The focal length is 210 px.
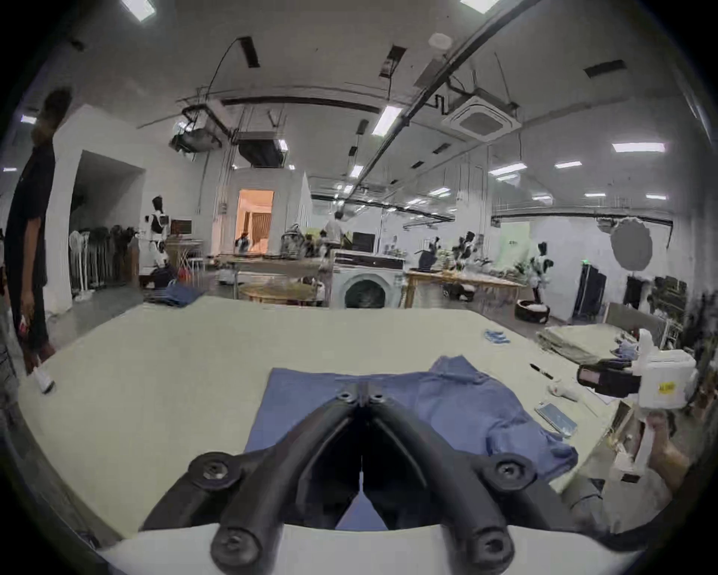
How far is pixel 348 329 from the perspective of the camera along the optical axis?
90.5 cm

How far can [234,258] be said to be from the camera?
157.6cm

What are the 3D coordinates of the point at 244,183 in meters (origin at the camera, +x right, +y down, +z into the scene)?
(-3.517, -3.196, 5.439)

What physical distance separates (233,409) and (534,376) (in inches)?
36.79

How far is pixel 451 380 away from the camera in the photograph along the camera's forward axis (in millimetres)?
541

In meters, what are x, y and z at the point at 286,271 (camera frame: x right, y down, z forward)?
(-0.594, -0.135, 1.674)

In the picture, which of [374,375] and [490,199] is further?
[490,199]

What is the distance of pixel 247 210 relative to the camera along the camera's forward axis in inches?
225.21

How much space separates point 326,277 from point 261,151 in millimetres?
4894

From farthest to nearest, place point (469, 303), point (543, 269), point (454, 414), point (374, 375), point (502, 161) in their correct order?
point (502, 161), point (469, 303), point (543, 269), point (374, 375), point (454, 414)

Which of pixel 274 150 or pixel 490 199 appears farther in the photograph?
pixel 490 199

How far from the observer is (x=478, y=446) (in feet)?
1.059

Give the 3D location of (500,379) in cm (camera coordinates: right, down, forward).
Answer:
(47.2, 30.4, 56.8)

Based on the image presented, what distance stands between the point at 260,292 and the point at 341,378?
59.48 inches

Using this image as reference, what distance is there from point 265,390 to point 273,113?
26.844ft

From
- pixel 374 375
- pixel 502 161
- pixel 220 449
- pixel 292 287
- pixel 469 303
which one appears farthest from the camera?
pixel 502 161

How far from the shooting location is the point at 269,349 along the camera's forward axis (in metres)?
0.640

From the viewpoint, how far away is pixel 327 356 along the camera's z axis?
0.661 metres

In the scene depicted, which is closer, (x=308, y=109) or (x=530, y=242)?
(x=530, y=242)

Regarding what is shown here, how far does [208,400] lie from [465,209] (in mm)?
7613

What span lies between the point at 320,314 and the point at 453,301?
13.304 feet

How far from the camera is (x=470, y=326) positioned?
106.9 cm

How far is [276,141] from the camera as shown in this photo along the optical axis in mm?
4338
